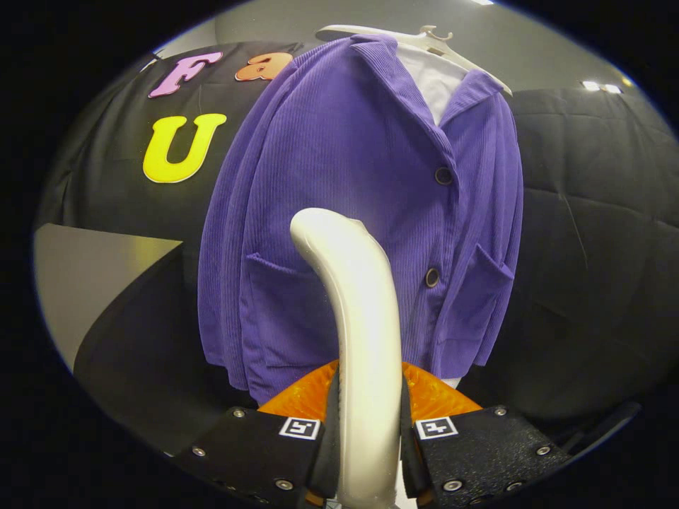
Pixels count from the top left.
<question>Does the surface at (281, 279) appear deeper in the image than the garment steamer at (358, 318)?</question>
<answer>Yes</answer>
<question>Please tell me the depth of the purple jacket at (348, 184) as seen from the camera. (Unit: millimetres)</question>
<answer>The purple jacket at (348, 184) lies at roughly 208 millimetres from the camera.</answer>
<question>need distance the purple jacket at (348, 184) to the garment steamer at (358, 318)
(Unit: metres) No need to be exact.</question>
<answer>As the crow flies, the purple jacket at (348, 184) to the garment steamer at (358, 318) is 0.15 metres.</answer>
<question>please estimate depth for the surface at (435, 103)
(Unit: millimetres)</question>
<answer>The surface at (435, 103) is at a depth of 206 millimetres.</answer>
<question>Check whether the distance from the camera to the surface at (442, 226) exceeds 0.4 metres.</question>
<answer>No</answer>
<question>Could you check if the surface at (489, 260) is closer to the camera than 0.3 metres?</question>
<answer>Yes</answer>
